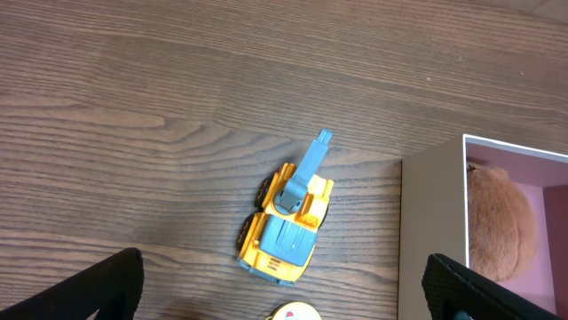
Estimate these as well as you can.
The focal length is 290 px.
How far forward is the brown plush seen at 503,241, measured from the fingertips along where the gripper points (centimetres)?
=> 11.8
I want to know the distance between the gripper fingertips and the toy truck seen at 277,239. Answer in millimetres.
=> 122
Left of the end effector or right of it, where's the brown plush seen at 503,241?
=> right
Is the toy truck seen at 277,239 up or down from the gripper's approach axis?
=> down
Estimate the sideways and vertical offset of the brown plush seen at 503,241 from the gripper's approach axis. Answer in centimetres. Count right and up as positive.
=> (18.6, -9.6)
